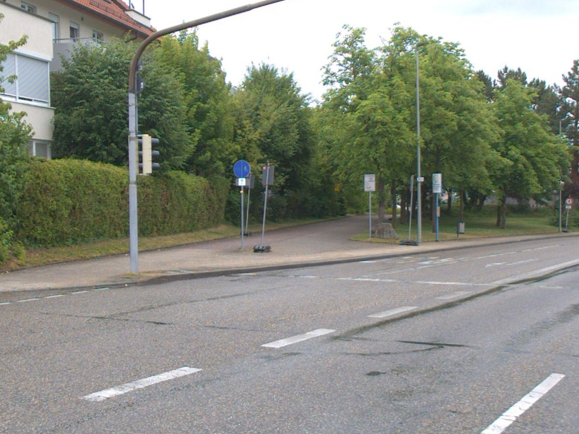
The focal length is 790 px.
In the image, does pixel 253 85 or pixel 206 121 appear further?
pixel 253 85

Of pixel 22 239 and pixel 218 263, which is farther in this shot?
pixel 218 263

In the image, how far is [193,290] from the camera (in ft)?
50.2

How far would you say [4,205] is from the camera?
59.6 ft

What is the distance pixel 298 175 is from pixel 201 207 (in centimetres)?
1895

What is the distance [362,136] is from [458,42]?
30.1 m

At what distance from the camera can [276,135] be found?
1738 inches

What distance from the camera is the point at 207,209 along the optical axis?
119ft

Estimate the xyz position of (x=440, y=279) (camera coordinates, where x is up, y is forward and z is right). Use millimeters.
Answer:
(-1340, 18055, 3397)

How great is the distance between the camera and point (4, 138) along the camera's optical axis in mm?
18367

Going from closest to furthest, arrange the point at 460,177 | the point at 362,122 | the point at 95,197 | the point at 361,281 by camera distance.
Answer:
the point at 361,281, the point at 95,197, the point at 362,122, the point at 460,177

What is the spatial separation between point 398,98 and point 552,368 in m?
29.6

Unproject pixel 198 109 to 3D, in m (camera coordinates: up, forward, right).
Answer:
(4.73, 36.34, -4.20)

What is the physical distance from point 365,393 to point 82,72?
24415mm

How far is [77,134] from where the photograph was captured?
90.8 ft

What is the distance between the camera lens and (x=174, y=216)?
31022mm

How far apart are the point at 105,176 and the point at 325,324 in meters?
15.1

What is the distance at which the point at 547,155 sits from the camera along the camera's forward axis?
186 feet

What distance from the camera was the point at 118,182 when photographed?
2545 centimetres

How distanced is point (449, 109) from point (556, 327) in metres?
32.4

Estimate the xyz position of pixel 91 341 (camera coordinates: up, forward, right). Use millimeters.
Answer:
(-1409, 9267, -2343)

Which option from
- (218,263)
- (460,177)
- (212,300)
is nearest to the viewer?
(212,300)
